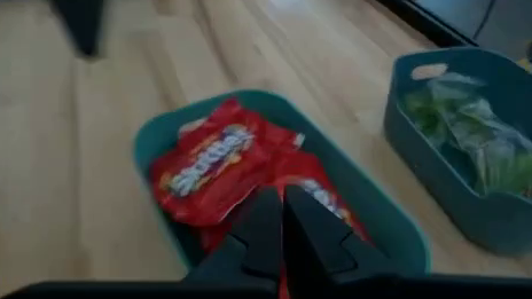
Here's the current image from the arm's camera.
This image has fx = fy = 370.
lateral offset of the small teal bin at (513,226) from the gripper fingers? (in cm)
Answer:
From here, 14.5 cm to the right.
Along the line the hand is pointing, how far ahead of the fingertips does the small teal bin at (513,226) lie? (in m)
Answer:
It's 0.081 m.
